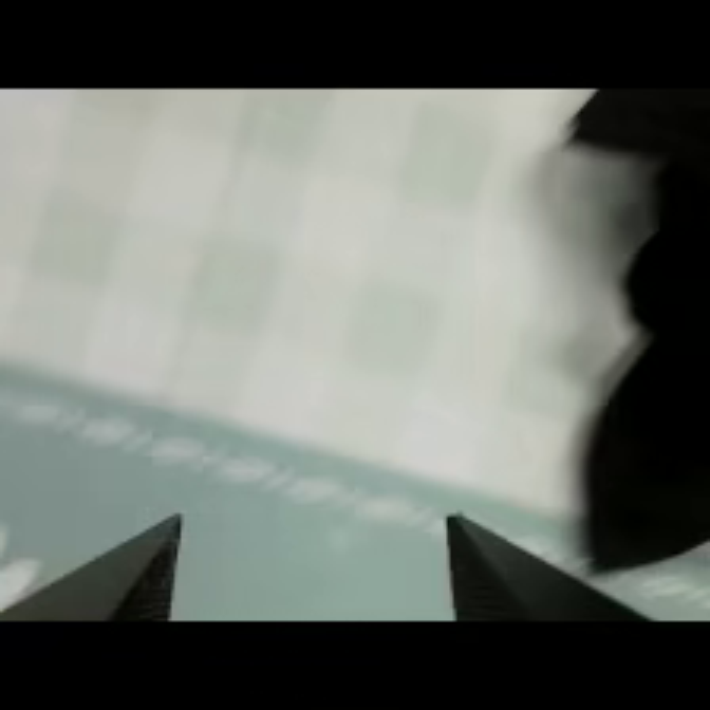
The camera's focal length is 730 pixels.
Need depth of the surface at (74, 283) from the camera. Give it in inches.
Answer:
13.8 in
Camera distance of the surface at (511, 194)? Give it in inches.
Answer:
13.6 in
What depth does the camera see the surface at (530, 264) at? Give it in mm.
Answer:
347 mm
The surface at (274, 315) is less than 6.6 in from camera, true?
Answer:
No
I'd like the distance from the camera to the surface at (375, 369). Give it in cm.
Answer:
35.1 cm
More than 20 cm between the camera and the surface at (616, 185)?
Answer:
Yes
